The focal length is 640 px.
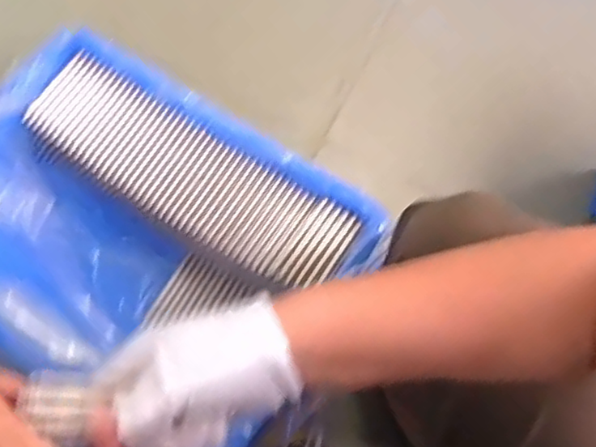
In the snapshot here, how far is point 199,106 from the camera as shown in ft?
2.166

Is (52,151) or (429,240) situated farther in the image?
(52,151)

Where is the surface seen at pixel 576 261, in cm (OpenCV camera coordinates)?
(15.5, 2.1, 37.2)

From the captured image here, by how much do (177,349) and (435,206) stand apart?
0.247 m

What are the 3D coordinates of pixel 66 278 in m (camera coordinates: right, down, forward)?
(-0.245, 0.059, 0.667)

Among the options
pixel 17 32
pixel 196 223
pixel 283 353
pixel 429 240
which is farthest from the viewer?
pixel 17 32

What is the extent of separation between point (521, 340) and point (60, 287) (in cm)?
47.1

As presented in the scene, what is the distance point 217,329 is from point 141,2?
1.222 meters

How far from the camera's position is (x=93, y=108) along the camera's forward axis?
681 millimetres

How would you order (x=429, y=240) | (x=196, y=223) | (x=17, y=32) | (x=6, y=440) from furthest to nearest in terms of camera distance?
(x=17, y=32) → (x=196, y=223) → (x=429, y=240) → (x=6, y=440)

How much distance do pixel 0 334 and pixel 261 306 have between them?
12.85 inches

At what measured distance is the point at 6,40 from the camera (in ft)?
4.965

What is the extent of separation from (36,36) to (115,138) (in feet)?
3.320

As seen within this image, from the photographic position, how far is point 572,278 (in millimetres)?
372

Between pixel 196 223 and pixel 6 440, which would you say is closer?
pixel 6 440

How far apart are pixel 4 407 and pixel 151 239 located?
390 millimetres

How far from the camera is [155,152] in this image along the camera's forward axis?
0.671 meters

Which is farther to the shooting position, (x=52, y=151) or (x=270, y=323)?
(x=52, y=151)

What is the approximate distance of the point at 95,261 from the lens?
0.680m

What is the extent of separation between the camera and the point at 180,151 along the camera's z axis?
26.20 inches

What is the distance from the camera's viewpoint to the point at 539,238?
38.0cm

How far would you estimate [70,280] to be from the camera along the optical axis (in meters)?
0.667

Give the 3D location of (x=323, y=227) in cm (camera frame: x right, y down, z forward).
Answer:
(2.5, 0.4, 63.4)
